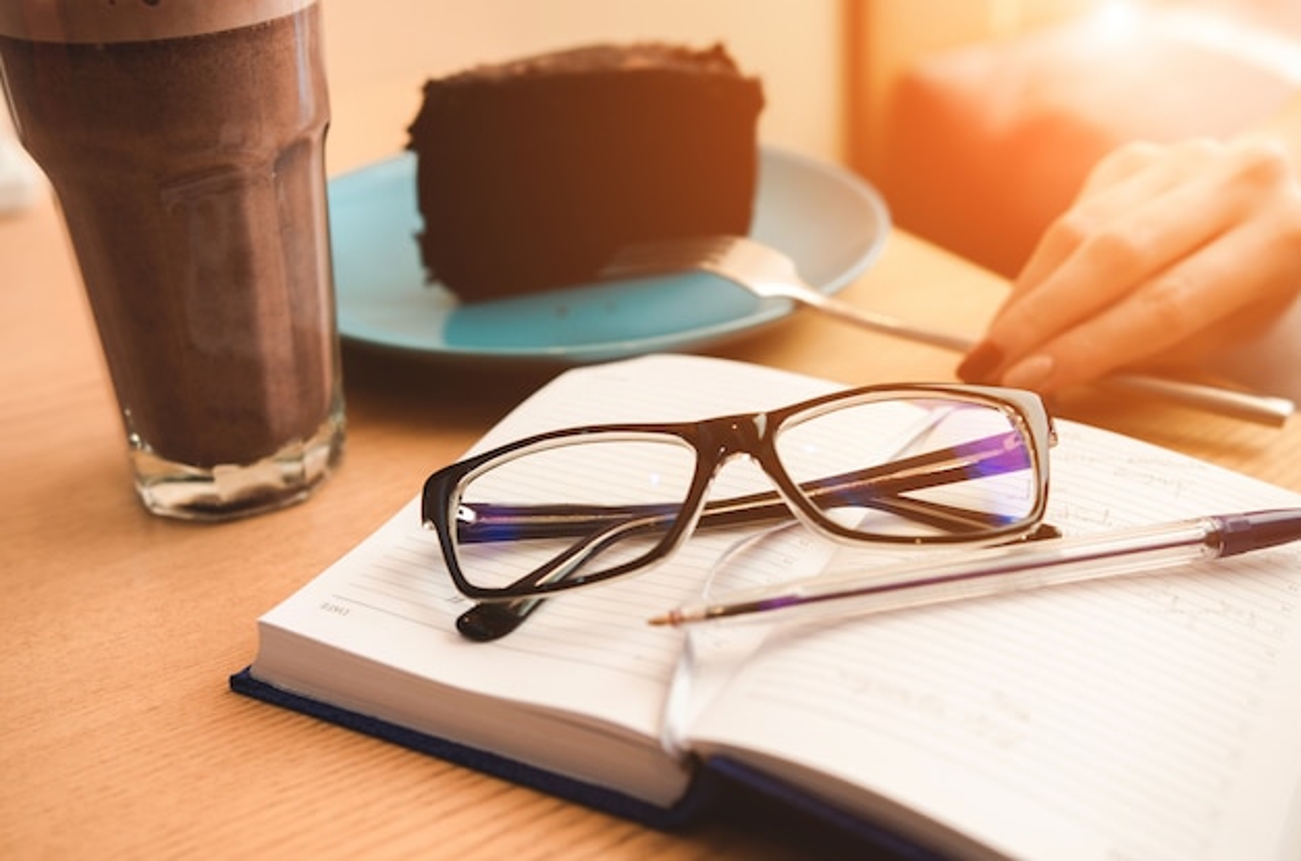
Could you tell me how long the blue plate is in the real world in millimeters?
159 mm.

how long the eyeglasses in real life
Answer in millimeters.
138 mm.

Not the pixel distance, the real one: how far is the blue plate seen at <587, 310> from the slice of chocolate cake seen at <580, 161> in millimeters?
45 mm.

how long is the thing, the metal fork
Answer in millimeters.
194 mm.

